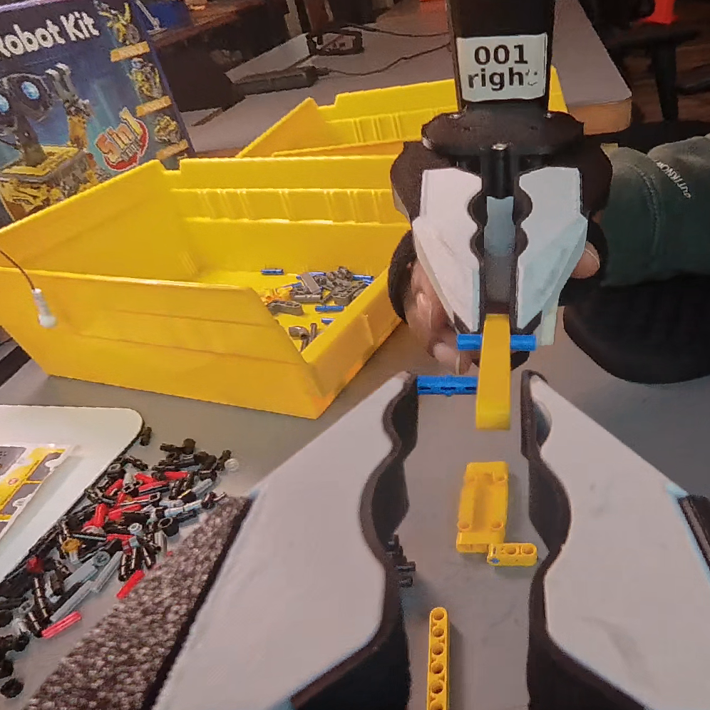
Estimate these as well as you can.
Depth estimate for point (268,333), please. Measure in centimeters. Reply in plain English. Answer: Along the camera's viewing axis, point (268,333) is 34.8 centimeters out.
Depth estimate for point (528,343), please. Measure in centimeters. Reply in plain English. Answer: Along the camera's viewing axis, point (528,343) is 17.1 centimeters out.
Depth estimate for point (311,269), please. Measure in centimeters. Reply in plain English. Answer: Along the camera's viewing axis, point (311,269) is 57.5 centimeters out.
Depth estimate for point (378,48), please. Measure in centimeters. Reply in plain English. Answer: Along the camera's viewing axis, point (378,48) is 128.9 centimeters out.
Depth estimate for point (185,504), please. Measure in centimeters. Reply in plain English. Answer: Along the camera's viewing axis, point (185,504) is 35.0 centimeters out.
